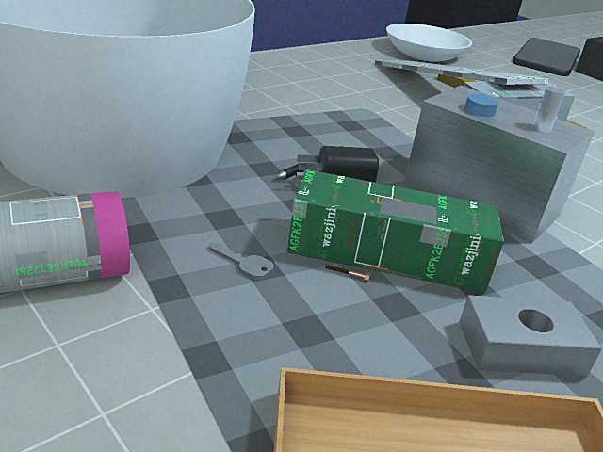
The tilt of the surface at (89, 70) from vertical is 3°.
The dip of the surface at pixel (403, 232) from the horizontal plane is 90°.
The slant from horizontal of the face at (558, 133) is 0°.
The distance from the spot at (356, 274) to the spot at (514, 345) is 4 inches.
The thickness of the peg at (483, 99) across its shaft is 1 inch.
